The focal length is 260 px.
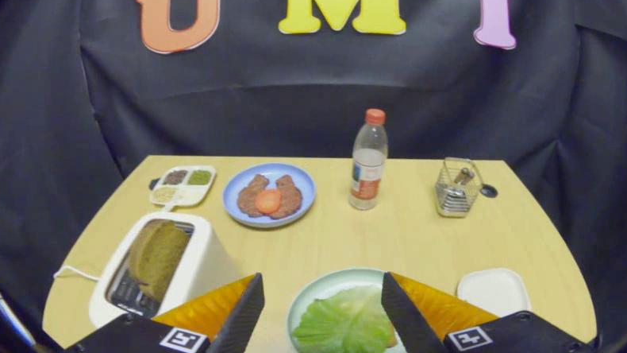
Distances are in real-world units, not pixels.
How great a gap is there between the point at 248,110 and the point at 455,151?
0.731 meters

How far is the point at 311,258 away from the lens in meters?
0.437

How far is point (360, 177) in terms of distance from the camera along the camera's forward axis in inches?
19.22

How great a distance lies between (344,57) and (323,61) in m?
0.062

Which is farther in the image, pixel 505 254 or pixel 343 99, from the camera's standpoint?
pixel 343 99

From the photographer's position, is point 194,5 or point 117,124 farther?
point 117,124

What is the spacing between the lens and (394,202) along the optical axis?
1.841 feet

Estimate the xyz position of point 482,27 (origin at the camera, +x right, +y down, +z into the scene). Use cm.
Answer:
(50.3, -51.1, 50.6)

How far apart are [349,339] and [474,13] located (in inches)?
36.68

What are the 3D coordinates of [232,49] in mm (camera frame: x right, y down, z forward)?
(-239, -413, 622)

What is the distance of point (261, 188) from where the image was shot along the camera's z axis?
22.81 inches

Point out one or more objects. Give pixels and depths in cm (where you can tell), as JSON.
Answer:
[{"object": "pale green plate", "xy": [317, 290], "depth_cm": 36.1}, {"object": "wire holder", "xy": [458, 187]}, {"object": "green lettuce leaf", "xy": [342, 331], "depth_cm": 28.4}, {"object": "white toaster", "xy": [159, 270], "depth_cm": 21.1}, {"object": "water bottle", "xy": [367, 162]}, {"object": "blue plate", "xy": [241, 182], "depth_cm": 59.5}]

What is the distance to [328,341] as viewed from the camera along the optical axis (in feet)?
0.883

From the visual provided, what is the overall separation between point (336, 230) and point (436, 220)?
21.6 cm

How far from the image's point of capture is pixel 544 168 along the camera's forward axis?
2.413 ft

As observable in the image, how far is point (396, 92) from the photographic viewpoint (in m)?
0.697

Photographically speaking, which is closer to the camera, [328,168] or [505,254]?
[505,254]

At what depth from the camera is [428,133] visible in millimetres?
778
